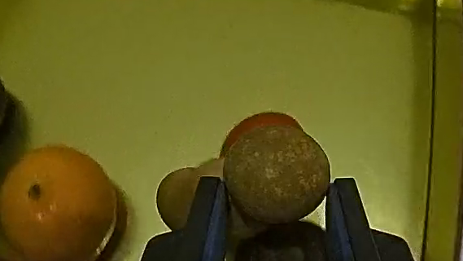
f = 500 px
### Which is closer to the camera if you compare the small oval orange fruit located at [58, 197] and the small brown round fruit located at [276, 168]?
The small brown round fruit.

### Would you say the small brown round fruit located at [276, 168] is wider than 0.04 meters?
Nope.

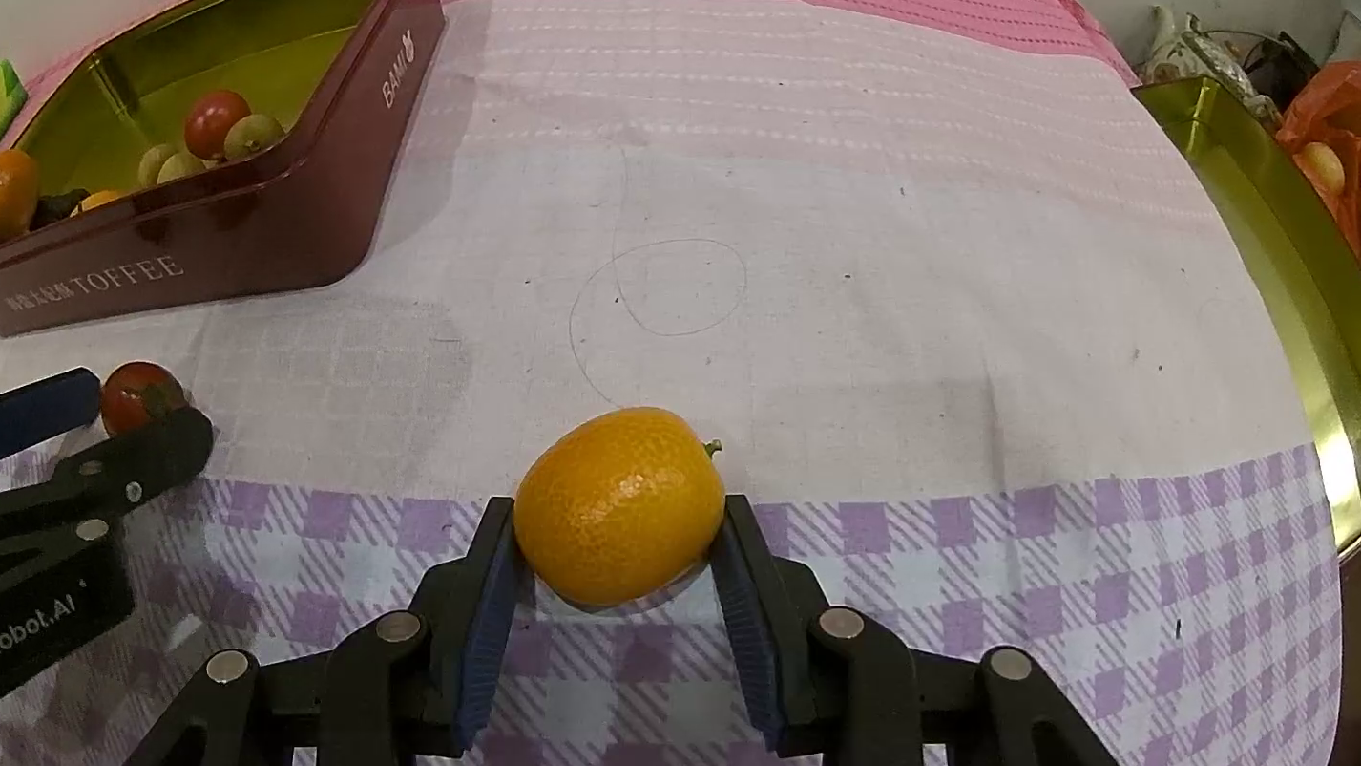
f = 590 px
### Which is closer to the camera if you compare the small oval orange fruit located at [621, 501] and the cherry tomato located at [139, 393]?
The small oval orange fruit.

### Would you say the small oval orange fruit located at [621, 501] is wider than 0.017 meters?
Yep.

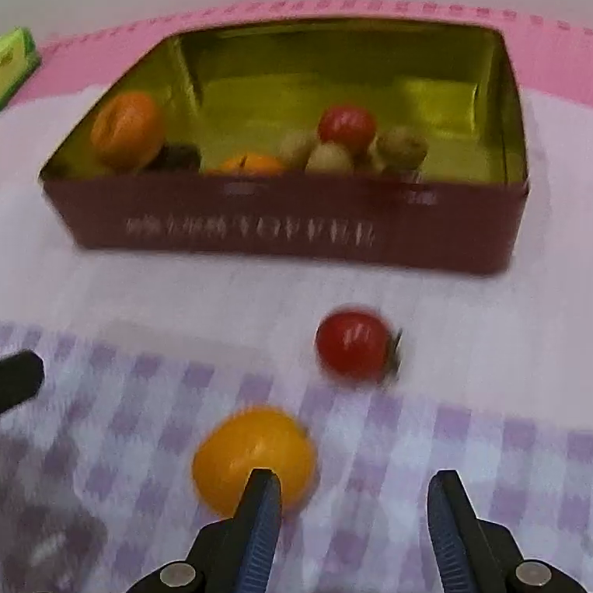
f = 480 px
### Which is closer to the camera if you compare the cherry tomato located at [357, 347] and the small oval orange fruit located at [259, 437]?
The small oval orange fruit.

